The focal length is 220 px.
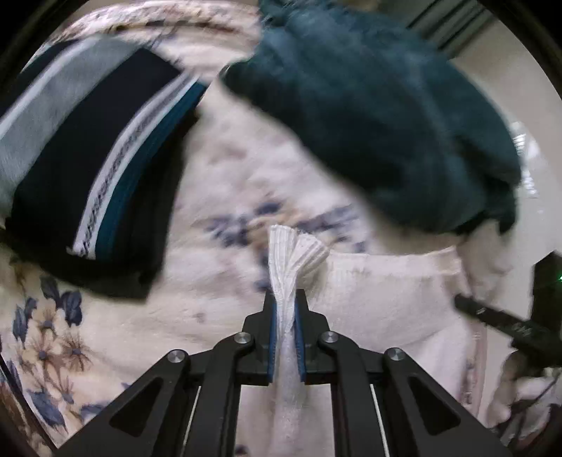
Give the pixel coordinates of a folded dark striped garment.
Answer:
(91, 158)

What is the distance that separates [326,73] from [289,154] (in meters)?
0.14

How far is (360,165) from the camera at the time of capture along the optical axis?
0.753ft

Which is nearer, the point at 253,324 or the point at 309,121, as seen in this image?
the point at 253,324

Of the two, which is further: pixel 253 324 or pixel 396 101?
pixel 396 101

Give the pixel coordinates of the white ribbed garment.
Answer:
(379, 295)

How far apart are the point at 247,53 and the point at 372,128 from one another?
27.3cm

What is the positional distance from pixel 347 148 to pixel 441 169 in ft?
0.41

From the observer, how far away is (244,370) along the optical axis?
0.209 ft

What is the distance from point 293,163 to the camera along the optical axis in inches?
7.98

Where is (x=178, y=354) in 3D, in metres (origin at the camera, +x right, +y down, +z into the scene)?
(-0.037, 0.042, 0.063)

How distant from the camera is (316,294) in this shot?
6.22 inches

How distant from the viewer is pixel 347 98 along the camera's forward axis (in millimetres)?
208

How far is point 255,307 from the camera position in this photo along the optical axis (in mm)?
138

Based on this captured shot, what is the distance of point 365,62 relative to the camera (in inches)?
7.81

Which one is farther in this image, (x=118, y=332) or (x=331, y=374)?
(x=118, y=332)

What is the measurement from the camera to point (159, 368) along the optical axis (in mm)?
54

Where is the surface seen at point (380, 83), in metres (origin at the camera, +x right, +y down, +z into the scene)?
(0.125, -0.197, 0.200)

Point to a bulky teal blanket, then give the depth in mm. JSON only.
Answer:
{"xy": [386, 116], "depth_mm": 200}

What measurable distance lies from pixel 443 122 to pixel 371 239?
0.647 feet
